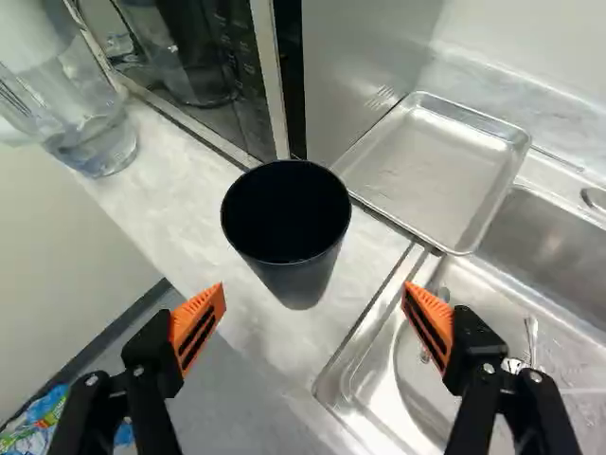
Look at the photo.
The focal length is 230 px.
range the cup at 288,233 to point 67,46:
37.9 cm
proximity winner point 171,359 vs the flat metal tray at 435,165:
point 171,359
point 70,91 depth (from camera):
29.2 cm
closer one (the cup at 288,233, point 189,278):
the cup at 288,233
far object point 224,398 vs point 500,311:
point 224,398
